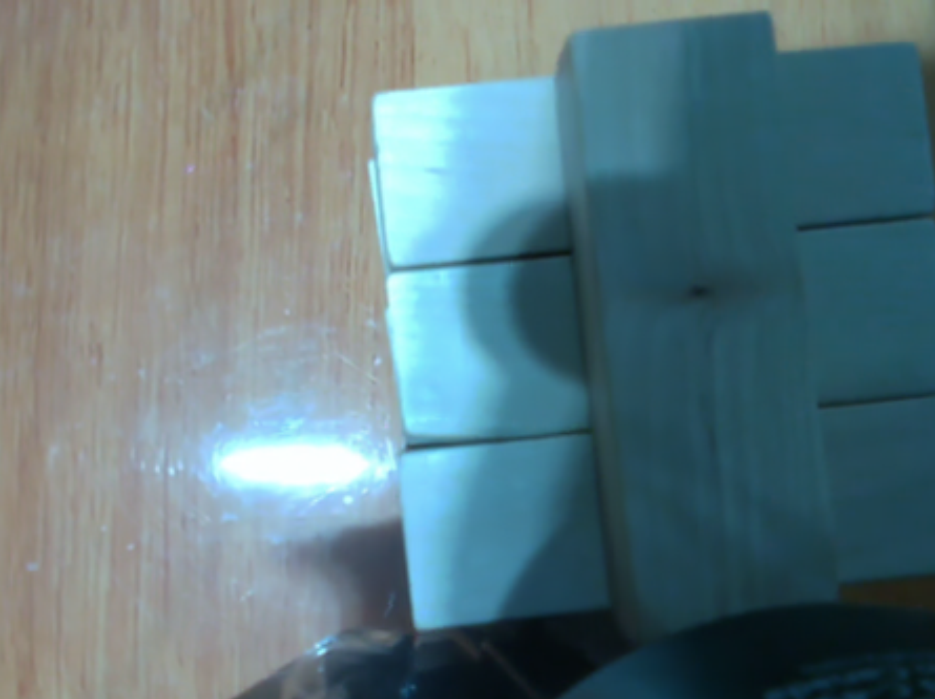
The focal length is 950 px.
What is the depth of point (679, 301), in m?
0.12
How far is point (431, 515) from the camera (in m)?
0.13
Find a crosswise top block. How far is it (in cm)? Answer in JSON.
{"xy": [707, 431], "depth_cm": 11.9}
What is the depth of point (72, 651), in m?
0.24
